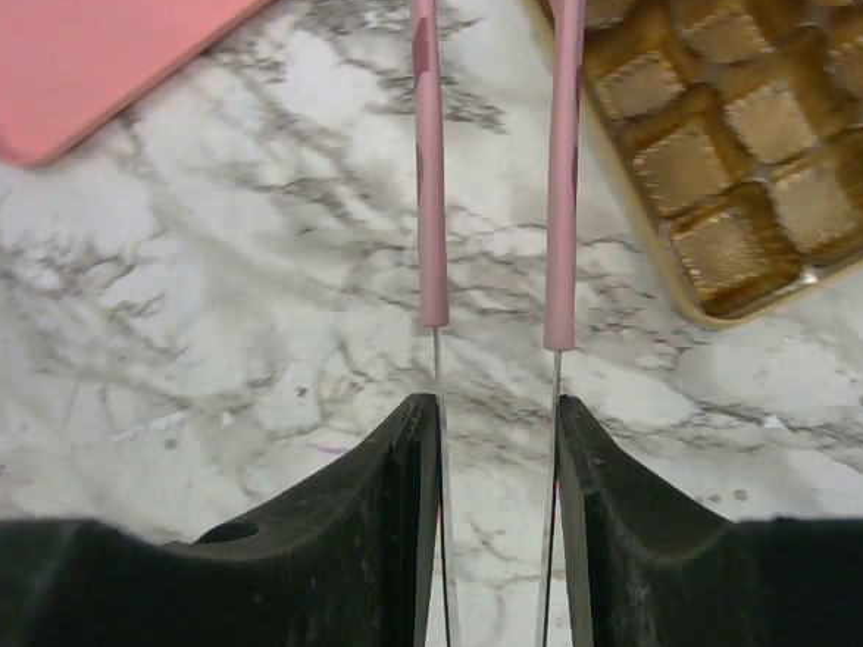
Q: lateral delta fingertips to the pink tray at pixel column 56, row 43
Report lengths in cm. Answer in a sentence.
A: The lateral move that lines the hand up with the pink tray at pixel column 56, row 43 is 25.3 cm left.
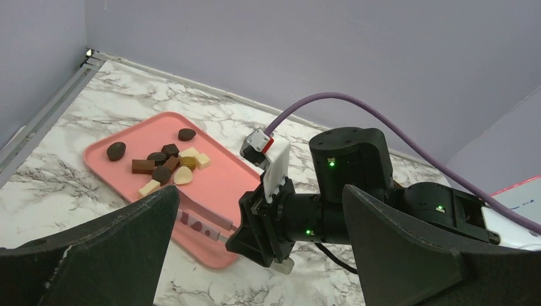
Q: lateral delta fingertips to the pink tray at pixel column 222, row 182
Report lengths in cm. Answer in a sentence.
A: The lateral move that lines the hand up with the pink tray at pixel column 222, row 182 is 9.0 cm left.
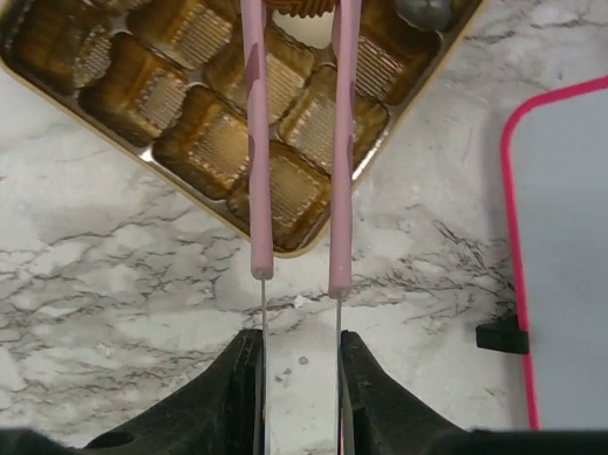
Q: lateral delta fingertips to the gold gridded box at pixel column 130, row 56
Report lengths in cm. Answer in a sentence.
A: The lateral move that lines the hand up with the gold gridded box at pixel column 130, row 56 is 9.1 cm left.
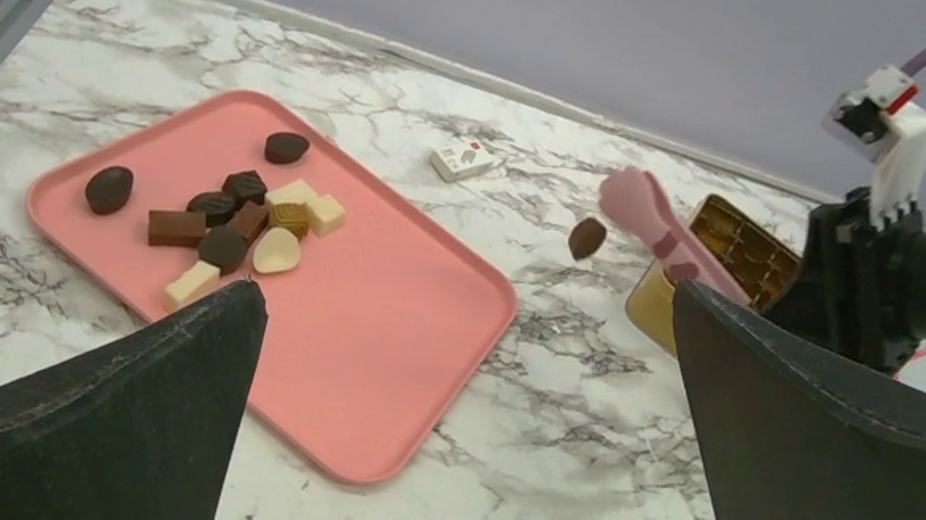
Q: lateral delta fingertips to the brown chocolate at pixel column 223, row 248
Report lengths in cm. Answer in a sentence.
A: The lateral move that lines the hand up with the brown chocolate at pixel column 223, row 248 is 17.8 cm left.
